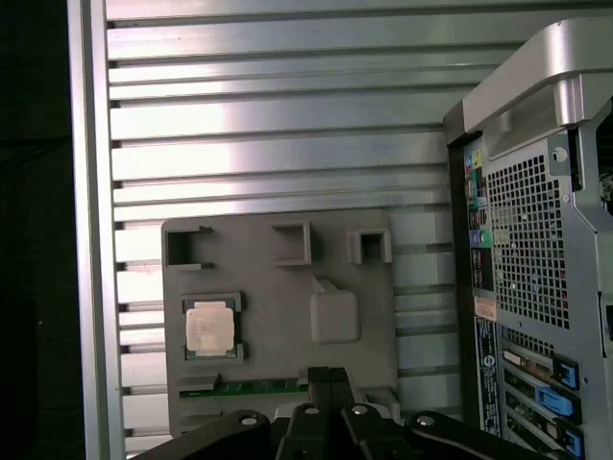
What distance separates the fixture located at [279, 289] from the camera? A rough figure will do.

36 cm

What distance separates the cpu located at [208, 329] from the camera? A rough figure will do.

34 cm

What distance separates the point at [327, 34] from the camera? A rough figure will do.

38 cm

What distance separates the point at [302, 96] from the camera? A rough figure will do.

38 cm

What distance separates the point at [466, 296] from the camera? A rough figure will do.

35 cm

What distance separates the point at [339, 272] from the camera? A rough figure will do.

36 cm

